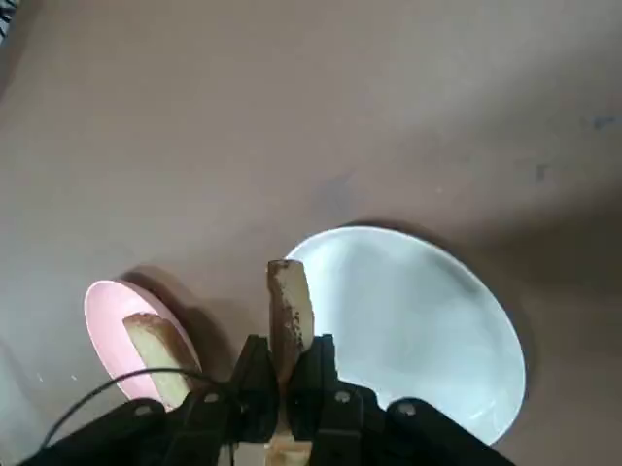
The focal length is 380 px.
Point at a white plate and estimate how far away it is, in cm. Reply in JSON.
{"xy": [428, 331], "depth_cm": 25.7}
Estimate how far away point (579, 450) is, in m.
0.24
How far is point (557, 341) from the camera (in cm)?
22.0
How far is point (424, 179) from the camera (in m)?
0.23
